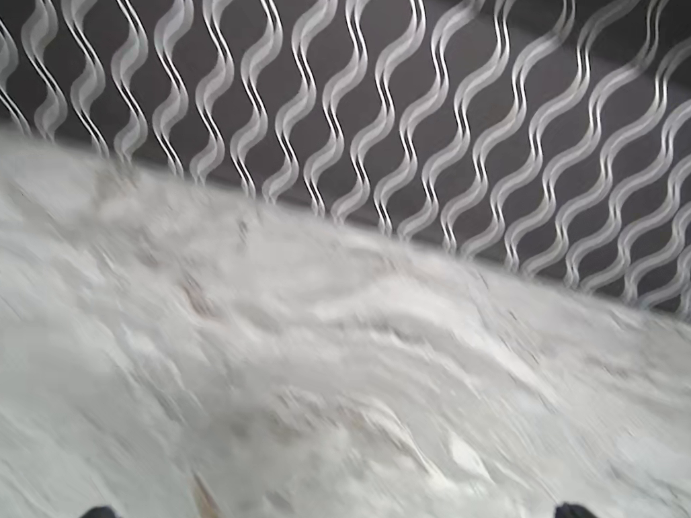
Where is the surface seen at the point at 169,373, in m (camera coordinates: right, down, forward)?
(-0.125, 0.076, 0.314)

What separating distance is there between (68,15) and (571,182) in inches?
20.66

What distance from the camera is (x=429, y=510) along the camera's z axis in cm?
29.7

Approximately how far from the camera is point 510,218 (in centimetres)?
52.1

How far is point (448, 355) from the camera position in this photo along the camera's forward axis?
1.326 feet

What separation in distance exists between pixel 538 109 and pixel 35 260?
464 mm

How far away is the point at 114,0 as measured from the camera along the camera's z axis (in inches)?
16.50

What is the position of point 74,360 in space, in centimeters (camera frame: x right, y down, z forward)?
(-18.4, 6.5, 30.0)

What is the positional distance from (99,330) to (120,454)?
94mm

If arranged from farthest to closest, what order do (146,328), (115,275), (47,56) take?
1. (47,56)
2. (115,275)
3. (146,328)

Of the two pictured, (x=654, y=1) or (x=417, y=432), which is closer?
(x=417, y=432)

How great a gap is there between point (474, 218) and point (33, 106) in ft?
1.578

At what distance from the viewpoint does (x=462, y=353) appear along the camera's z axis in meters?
0.411

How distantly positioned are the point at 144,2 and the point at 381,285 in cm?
32.7

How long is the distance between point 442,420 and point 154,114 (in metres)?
0.397

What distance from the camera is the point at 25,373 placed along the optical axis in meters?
0.285

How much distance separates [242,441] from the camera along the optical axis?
0.966 feet

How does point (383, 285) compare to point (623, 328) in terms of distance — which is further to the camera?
point (623, 328)

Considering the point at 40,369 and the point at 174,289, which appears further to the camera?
the point at 174,289

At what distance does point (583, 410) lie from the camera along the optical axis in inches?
15.88

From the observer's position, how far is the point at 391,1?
403 millimetres

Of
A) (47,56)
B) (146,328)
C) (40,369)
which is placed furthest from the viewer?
(47,56)

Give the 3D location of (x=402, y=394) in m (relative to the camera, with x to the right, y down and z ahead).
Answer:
(0.045, 0.102, 0.359)
